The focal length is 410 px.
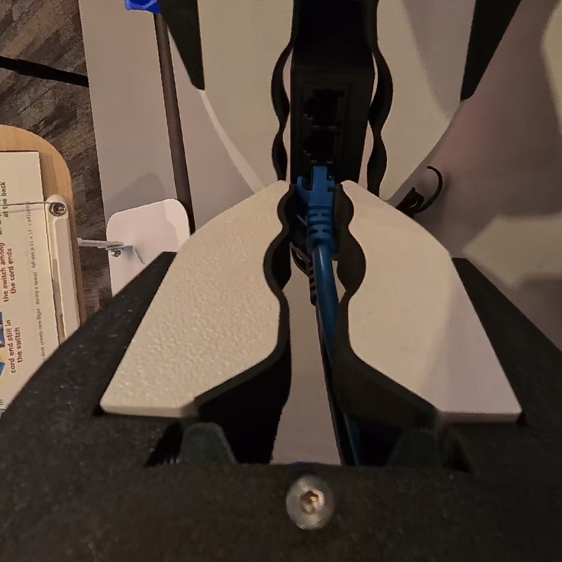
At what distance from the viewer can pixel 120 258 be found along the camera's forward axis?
54.6 cm

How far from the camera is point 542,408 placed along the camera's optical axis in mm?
65

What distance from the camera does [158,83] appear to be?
0.464m

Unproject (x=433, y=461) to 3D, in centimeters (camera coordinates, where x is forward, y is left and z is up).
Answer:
(6.0, -2.2, -2.4)

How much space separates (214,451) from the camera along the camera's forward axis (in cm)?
6.3

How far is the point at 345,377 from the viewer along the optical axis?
0.246 ft

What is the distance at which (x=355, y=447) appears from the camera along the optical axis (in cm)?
10.8

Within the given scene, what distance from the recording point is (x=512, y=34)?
0.233 metres

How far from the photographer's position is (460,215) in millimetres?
278

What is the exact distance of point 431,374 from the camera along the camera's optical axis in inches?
2.78
